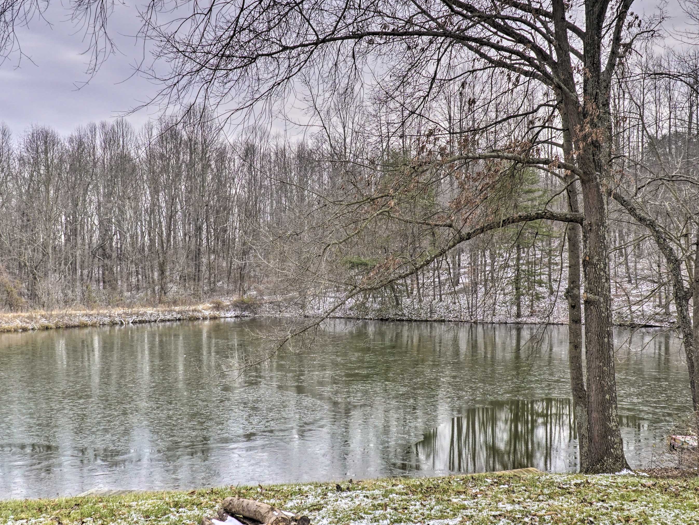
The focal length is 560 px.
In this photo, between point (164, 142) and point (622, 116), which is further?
point (622, 116)

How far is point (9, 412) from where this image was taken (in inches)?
481

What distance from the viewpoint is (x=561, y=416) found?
11811mm

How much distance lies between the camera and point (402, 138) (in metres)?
5.82

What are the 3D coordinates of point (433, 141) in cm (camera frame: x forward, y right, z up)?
(578, 85, 122)

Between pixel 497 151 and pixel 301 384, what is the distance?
35.4 ft

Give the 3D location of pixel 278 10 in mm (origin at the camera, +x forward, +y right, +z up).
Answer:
(4246, -533, 1880)

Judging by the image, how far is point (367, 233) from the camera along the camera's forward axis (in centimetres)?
660

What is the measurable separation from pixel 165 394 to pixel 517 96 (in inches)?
441

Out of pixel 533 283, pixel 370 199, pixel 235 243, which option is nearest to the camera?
pixel 370 199

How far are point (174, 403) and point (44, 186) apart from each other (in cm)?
3209

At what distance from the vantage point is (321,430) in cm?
1078

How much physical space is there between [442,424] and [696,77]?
732cm

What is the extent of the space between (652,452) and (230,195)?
38893 mm

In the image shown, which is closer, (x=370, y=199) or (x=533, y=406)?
(x=370, y=199)

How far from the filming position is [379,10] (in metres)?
5.40

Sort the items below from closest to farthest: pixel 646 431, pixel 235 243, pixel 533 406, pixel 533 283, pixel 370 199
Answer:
1. pixel 370 199
2. pixel 646 431
3. pixel 533 406
4. pixel 533 283
5. pixel 235 243

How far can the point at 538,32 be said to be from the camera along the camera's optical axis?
6535 millimetres

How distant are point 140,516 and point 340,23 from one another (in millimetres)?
4772

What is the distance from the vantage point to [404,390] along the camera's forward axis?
1432 centimetres

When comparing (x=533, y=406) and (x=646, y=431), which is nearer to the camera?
(x=646, y=431)

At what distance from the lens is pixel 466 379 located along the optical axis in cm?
1548

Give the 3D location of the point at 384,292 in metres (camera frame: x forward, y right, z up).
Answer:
(9.64, 0.60, -0.52)
